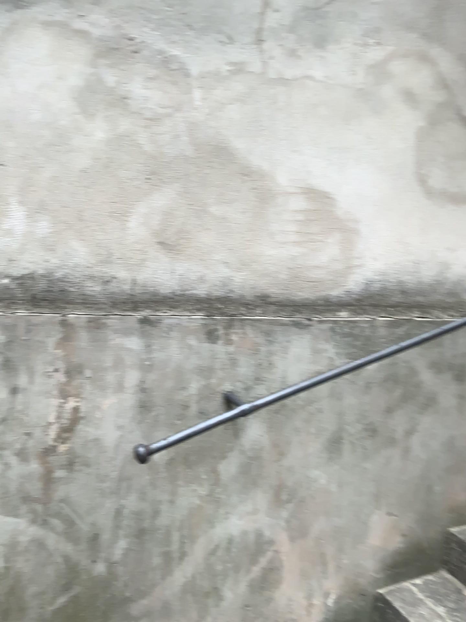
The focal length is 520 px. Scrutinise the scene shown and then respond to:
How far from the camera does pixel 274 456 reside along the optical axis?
5.50 ft

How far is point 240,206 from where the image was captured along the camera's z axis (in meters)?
1.65

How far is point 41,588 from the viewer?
1436 mm

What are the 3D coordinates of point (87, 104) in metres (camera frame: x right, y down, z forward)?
(-0.41, -0.57, 1.47)

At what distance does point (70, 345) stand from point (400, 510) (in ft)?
4.29

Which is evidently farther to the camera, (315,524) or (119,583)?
(315,524)

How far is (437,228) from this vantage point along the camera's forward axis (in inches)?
76.3

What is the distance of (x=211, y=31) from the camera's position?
160 centimetres

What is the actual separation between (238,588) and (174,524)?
31 centimetres

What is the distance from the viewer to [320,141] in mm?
1753

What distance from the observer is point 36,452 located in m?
1.42

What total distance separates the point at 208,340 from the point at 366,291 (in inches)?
23.9

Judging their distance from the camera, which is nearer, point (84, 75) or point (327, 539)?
point (84, 75)

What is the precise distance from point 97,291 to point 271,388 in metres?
0.63

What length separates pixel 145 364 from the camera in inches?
59.6

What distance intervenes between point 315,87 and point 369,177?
14.1 inches

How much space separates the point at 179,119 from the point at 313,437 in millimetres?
1106

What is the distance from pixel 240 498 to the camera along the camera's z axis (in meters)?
1.64

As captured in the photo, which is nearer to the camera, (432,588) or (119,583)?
(119,583)

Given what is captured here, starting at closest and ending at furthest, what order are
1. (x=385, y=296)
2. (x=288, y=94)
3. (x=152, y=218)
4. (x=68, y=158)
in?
1. (x=68, y=158)
2. (x=152, y=218)
3. (x=288, y=94)
4. (x=385, y=296)

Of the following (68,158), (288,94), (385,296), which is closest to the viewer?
(68,158)

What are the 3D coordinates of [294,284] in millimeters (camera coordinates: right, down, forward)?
(205, -66, 1713)

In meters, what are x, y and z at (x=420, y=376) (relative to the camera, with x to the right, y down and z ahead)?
(0.68, 0.26, 1.86)
